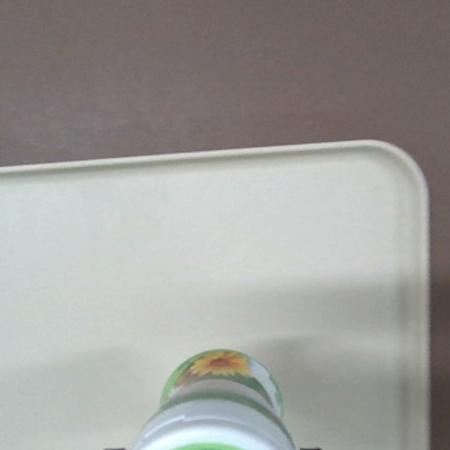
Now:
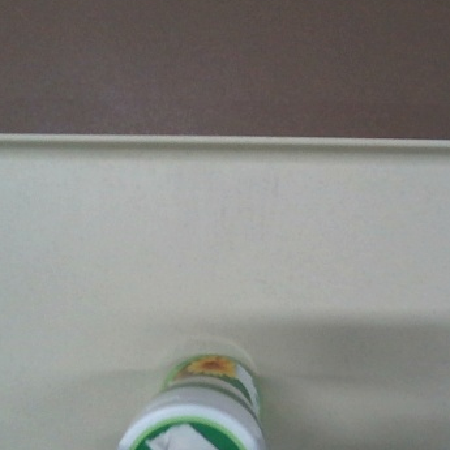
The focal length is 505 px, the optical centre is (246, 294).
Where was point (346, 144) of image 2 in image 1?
[216, 154]
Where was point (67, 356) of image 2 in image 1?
[12, 348]
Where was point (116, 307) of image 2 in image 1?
[46, 305]
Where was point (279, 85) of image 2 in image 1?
[158, 109]
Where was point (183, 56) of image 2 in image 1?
[76, 92]
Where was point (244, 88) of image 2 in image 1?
[129, 114]
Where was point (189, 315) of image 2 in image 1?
[106, 306]
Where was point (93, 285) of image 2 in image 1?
[25, 288]
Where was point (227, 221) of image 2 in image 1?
[128, 226]
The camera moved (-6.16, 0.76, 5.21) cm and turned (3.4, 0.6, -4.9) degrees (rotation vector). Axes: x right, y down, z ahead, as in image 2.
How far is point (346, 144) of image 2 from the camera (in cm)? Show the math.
In image 1: (216, 154)
Lens distortion: small
Without the rotation = (216, 154) rotated by (-3.4, -0.6, 4.9) degrees = (222, 183)
Parallax in x = 222 - 346 = -124 px
Pixels from centre = 222 - 246 = -24 px
Depth = (focal length × move right - pixels from centre × move ahead) / parallax = (505 × (-6.16) - (-24) × 5.21) / (-124) = (-3110.8 - (-125.04)) / (-124) = -2985.76 / (-124) = 24.1 cm
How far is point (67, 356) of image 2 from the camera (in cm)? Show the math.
In image 1: (12, 348)
Lens distortion: small
Without the rotation = (12, 348) rotated by (-3.4, -0.6, 4.9) degrees = (-1, 358)
Parallax in x = -1 - 67 = -68 px
Pixels from centre = -1 - 246 = -247 px
Depth = (focal length × move right - pixels from centre × move ahead) / parallax = (505 × (-6.16) - (-247) × 5.21) / (-68) = (-3110.8 - (-1286.87)) / (-68) = -1823.93 / (-68) = 26.8 cm
